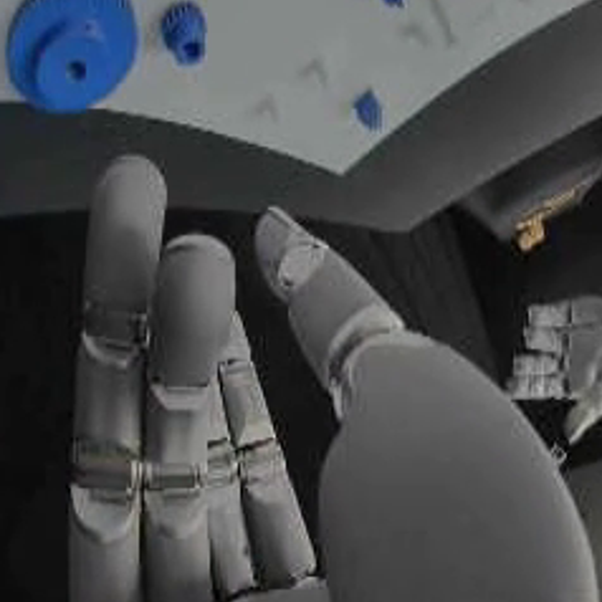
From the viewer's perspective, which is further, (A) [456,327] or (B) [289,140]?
(A) [456,327]

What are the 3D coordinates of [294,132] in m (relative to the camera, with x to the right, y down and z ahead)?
(-0.006, -0.116, 0.286)

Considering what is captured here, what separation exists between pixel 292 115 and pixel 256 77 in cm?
5.4

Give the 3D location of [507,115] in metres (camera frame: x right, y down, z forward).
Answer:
(0.268, -0.212, 0.392)

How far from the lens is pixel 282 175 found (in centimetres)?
34.7

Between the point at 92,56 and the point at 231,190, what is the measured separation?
8.13 inches

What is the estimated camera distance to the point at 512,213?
120.1 centimetres

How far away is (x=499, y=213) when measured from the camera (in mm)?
1189

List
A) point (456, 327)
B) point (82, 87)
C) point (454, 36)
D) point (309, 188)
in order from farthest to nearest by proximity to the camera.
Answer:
point (456, 327), point (309, 188), point (454, 36), point (82, 87)

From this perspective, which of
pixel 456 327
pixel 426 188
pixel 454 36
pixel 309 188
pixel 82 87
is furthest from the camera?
pixel 456 327

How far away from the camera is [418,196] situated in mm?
567

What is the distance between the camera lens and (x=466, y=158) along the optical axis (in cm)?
48.8

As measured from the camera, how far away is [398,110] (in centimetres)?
31.1

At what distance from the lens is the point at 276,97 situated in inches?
9.43

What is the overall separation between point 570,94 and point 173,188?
52.5 cm

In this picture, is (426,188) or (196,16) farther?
(426,188)

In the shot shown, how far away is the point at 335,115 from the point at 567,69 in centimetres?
31.4

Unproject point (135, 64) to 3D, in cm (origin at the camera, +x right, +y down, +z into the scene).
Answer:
(-9.0, -10.7, 16.4)

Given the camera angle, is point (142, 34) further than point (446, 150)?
No

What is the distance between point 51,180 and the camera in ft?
0.653

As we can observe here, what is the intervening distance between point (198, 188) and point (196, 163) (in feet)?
0.111

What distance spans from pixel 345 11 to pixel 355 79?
2.50 inches

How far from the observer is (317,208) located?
45.5 centimetres
